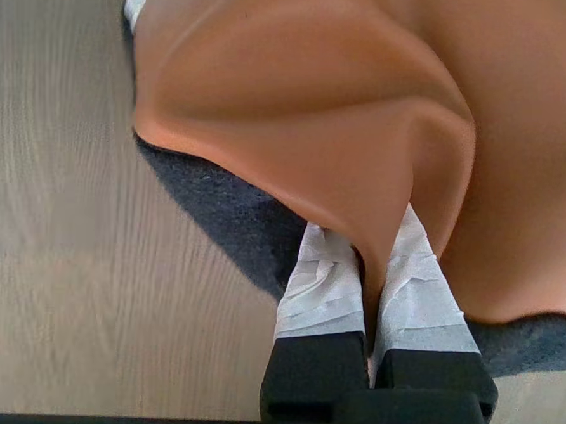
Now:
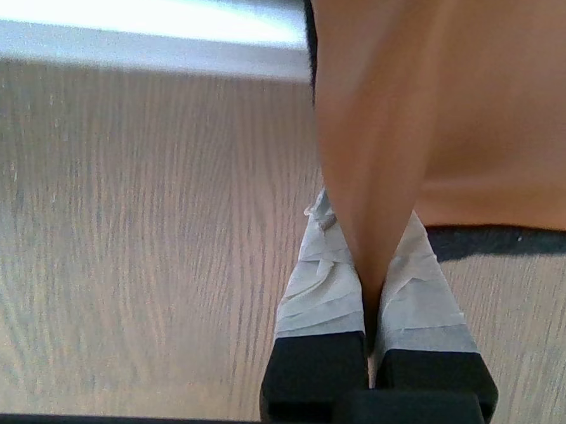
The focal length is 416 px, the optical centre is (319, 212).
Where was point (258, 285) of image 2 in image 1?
[118, 184]
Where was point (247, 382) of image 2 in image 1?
[113, 270]
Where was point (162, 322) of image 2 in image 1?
[29, 214]
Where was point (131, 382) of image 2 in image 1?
[1, 270]
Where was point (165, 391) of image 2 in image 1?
[35, 279]
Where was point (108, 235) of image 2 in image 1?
out of view
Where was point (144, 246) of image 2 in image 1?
[9, 144]
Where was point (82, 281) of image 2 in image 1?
out of view
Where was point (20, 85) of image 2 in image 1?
out of view
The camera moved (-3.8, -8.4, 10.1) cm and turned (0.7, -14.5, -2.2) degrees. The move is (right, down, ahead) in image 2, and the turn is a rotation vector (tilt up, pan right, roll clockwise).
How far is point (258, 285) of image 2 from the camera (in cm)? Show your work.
In image 1: (118, 184)
Lens distortion: small
Corrected for the turn = (118, 184) rotated by (-0.7, 14.5, 2.2) degrees = (237, 186)
Parallax in y = 186 - 285 = -99 px
Pixels from centre = 186 - 212 = -26 px
Depth = (focal length × move down - pixels from centre × move ahead) / parallax = (416 × (-8.4) - (-26) × 10.1) / (-99) = (-3494.4 - (-262.6)) / (-99) = -3231.8 / (-99) = 32.6 cm
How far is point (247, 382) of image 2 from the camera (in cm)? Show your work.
In image 1: (113, 270)
Lens distortion: small
Corrected for the turn = (113, 270) rotated by (-0.7, 14.5, 2.2) degrees = (230, 265)
Parallax in y = 265 - 382 = -117 px
Pixels from centre = 265 - 212 = 53 px
Depth = (focal length × move down - pixels from centre × move ahead) / parallax = (416 × (-8.4) - 53 × 10.1) / (-117) = (-3494.4 - 535.3) / (-117) = -4029.7 / (-117) = 34.4 cm
